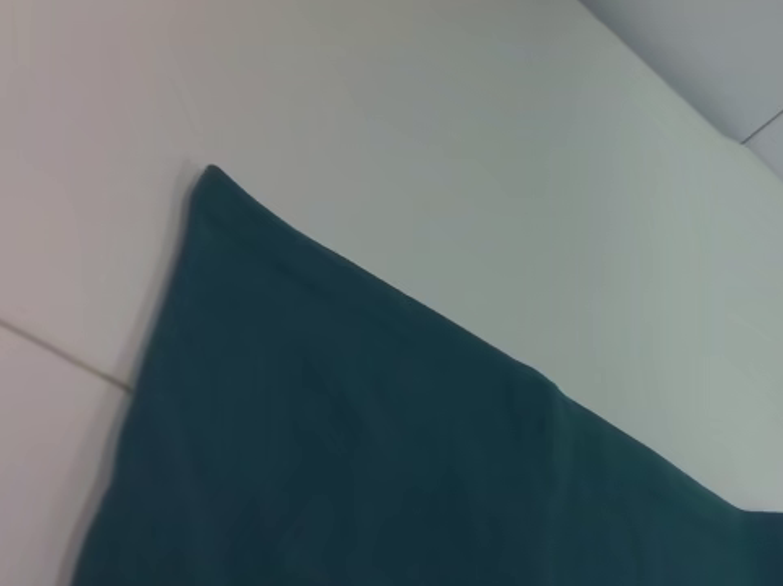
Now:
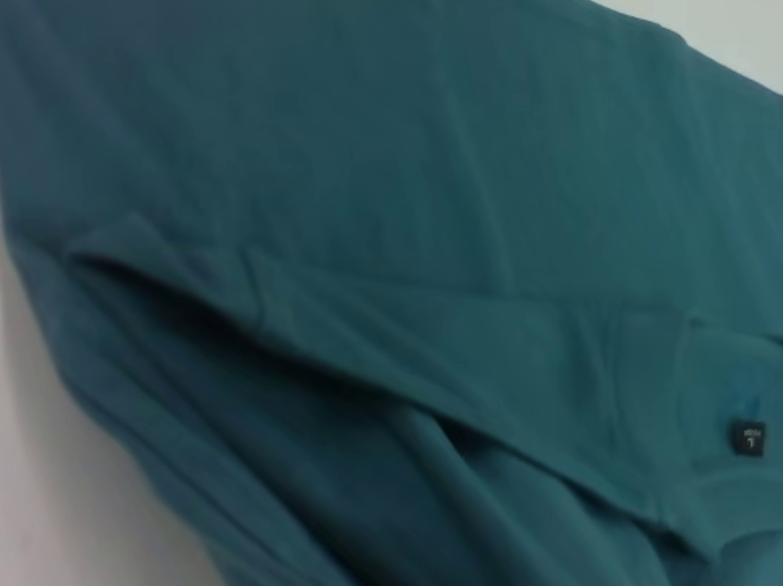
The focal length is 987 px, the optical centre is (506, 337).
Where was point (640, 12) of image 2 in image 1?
[763, 504]
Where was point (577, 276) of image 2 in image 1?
out of view
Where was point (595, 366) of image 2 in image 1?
out of view
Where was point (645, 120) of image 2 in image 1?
out of view
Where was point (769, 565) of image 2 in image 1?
out of view
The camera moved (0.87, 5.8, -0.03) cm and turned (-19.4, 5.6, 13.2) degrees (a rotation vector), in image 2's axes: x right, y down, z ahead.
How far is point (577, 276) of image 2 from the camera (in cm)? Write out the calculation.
Same point in image 1: out of view, so can't triangulate
Depth by eye ≈ 38.3 cm
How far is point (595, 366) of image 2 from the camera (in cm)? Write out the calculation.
Same point in image 1: out of view, so can't triangulate
Depth by eye ≈ 35.6 cm
